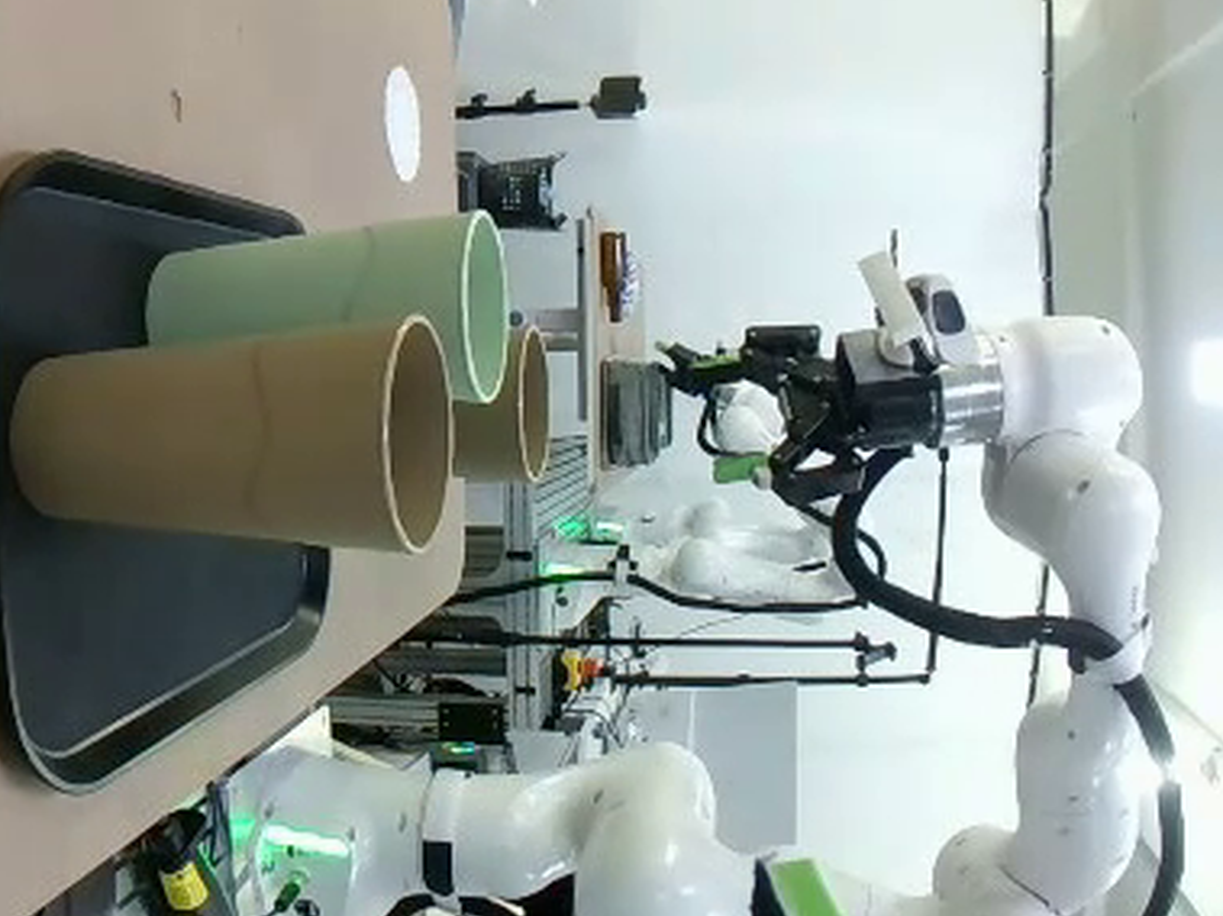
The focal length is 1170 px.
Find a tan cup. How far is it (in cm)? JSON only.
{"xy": [304, 440], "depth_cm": 38.3}
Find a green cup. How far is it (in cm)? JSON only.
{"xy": [434, 266], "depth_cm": 47.6}
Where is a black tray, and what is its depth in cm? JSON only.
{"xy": [121, 627], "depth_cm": 50.4}
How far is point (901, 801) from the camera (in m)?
2.902
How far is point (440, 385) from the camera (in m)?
0.445
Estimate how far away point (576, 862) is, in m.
0.908
